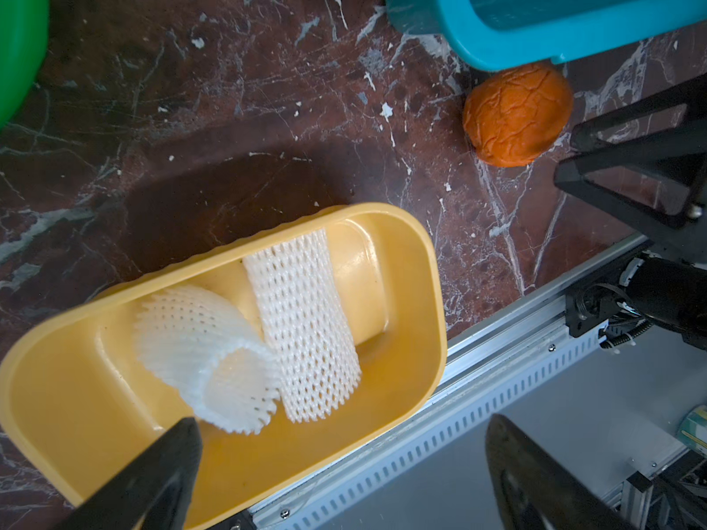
1. How far is it from the spot at pixel <491, 64> over to the bare orange at <517, 114>, in cm? Round it.
10 cm
2. I want to know how far the bare orange at <517, 114> is from the camera. (Unit: cm) Round it.
20 cm
3. Estimate depth: the spot at pixel <491, 64>. (Unit: cm) Round it.
13 cm
4. I'd like the distance from the camera to the spot at pixel <662, 382>. (Unit: cm) Round it.
52 cm
